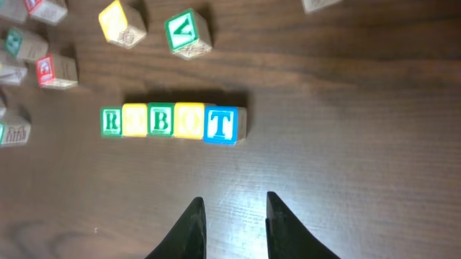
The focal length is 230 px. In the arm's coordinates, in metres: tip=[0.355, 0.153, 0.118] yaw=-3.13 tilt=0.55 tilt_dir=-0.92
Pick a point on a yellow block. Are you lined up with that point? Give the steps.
Yellow block: pixel (133, 110)
Going straight down, the gripper lands at: (276, 167)
Gap right in the picture ≈ -0.133 m
Gap up in the picture ≈ 0.053 m
Picture right, in the arm's axes = (cos(yaw), sin(yaw)) = (cos(-3.13), sin(-3.13)) = (-1.000, -0.012)
Picture up, in the arm's axes = (-sin(yaw), cos(yaw)) = (0.012, -1.000)
Move = gap right · picture right + gap up · picture up = -0.133 · (-1.000, -0.012) + 0.053 · (0.012, -1.000) = (0.134, -0.051) m
New position = tip + move = (0.355, 0.153) + (0.134, -0.051) = (0.489, 0.102) m
Length of the move = √(0.134² + (-0.051)²) = 0.143 m
Lined up (within 0.02 m)? 0.143 ≥ 0.02, so no
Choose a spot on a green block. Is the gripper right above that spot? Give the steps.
Green block: pixel (160, 110)
Going straight down, the gripper lands at: (276, 167)
Gap right in the picture ≈ -0.101 m
Gap up in the picture ≈ 0.052 m
Picture right, in the arm's axes = (cos(yaw), sin(yaw)) = (cos(-3.13), sin(-3.13)) = (-1.000, -0.012)
Picture up, in the arm's axes = (-sin(yaw), cos(yaw)) = (0.012, -1.000)
Move = gap right · picture right + gap up · picture up = -0.101 · (-1.000, -0.012) + 0.052 · (0.012, -1.000) = (0.102, -0.051) m
New position = tip + move = (0.355, 0.153) + (0.102, -0.051) = (0.457, 0.102) m
Length of the move = √(0.102² + (-0.051)²) = 0.114 m
Lined up (within 0.02 m)? 0.114 ≥ 0.02, so no
